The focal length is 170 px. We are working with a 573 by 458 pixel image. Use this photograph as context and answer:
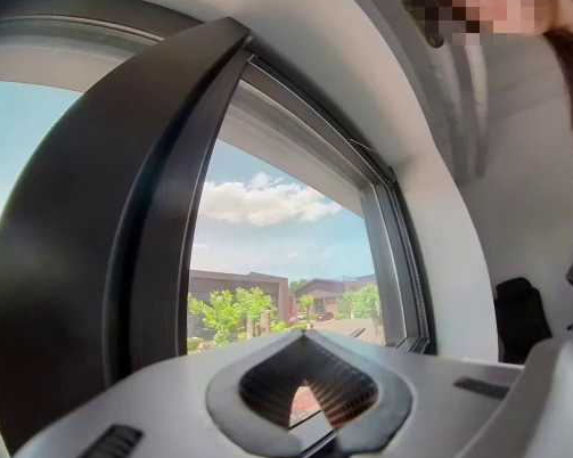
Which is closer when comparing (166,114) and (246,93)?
(166,114)

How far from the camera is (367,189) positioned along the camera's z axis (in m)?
0.837

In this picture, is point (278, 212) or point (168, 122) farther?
point (278, 212)

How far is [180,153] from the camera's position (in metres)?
0.136

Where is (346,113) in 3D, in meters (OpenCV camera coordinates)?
(0.217, -0.444, 0.564)

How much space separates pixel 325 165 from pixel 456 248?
65.4cm

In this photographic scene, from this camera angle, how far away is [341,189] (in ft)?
2.430

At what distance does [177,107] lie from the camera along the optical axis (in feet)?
0.447

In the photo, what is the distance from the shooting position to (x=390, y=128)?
597mm

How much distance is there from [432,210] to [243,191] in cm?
78.6

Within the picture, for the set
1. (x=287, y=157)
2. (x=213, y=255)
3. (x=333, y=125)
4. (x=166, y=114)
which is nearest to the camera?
(x=166, y=114)

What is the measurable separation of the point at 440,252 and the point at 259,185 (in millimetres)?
761

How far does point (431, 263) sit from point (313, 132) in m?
0.713

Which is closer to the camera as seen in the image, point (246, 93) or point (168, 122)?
point (168, 122)

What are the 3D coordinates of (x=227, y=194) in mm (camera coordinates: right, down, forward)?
(-153, -91, 435)

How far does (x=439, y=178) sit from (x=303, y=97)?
698 millimetres

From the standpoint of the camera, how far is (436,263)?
1.816 ft

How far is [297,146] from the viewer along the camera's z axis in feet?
1.957

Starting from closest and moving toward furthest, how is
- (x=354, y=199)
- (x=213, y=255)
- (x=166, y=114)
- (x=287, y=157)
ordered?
(x=166, y=114) → (x=213, y=255) → (x=287, y=157) → (x=354, y=199)

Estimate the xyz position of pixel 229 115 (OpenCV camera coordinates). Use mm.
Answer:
(-171, -334, 454)

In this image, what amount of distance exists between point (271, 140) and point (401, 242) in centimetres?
66.7

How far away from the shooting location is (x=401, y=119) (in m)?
0.546

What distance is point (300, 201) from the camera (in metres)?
0.586
